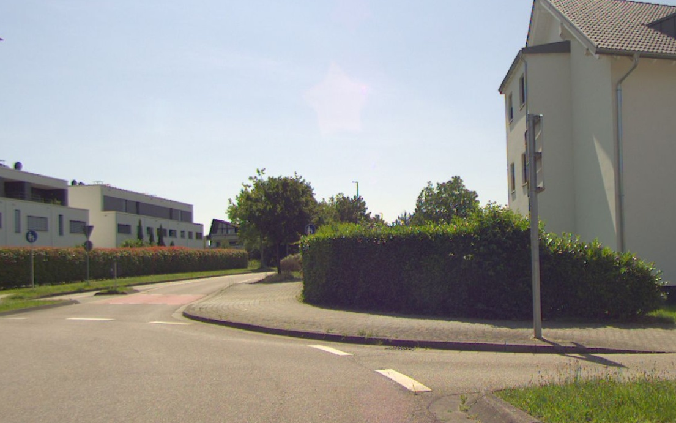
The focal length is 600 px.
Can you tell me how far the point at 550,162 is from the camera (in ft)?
68.7

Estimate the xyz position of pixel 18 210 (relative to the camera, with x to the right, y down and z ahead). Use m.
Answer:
(-25.13, -0.01, 49.79)

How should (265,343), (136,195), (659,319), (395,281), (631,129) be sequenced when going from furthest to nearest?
(136,195) → (631,129) → (395,281) → (659,319) → (265,343)

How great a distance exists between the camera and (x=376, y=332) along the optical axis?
1113 cm

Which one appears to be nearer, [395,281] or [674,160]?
[395,281]

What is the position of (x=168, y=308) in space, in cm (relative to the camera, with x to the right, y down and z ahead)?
(-528, 294, 1925)

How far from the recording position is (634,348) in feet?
31.8

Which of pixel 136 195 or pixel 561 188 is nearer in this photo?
pixel 561 188

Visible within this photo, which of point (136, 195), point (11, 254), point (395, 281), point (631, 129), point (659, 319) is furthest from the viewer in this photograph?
point (136, 195)

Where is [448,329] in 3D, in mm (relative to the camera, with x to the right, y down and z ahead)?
(2096, 2145, 11151)

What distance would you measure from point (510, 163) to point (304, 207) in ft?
50.8

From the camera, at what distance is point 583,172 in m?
19.2

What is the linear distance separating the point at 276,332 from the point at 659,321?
26.4 ft

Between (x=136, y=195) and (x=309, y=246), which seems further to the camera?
(x=136, y=195)

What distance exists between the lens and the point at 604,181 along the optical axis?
1707cm

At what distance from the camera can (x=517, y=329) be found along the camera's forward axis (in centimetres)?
1105

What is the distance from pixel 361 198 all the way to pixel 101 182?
31.4 metres

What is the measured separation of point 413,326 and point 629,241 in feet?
28.3

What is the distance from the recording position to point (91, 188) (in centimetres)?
6458

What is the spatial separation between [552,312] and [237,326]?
7.05 metres

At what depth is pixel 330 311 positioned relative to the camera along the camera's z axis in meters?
14.8

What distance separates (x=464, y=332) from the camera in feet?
35.5

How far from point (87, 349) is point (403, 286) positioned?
24.3 ft
